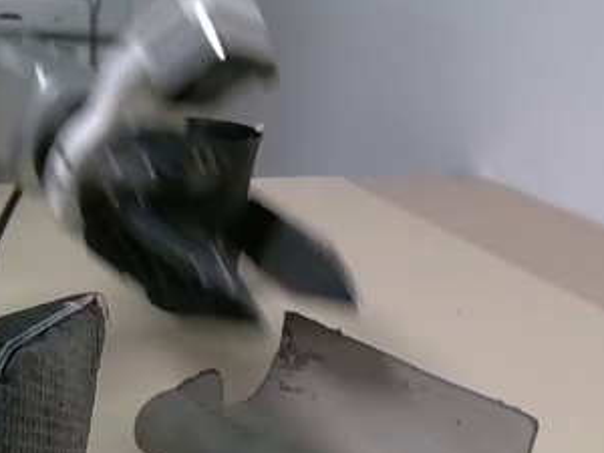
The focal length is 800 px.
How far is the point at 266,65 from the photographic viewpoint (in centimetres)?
32.7

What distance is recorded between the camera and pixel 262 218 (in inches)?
15.11

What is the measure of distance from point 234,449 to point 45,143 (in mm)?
156

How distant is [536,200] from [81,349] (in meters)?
0.845

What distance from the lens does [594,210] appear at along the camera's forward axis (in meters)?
0.822

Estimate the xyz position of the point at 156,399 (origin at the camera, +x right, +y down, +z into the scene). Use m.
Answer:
(-0.065, 0.077, 0.348)

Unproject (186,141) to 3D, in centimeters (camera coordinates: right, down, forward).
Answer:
(-4.9, -3.6, 34.0)

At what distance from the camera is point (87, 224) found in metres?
0.339

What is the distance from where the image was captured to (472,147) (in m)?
0.942

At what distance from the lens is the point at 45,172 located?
349 mm

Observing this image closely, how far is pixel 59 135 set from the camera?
1.129 feet

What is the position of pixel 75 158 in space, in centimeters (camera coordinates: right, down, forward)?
(-9.4, -2.8, 33.2)

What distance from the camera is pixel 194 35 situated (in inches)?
12.25

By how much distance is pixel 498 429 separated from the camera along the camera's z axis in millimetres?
348
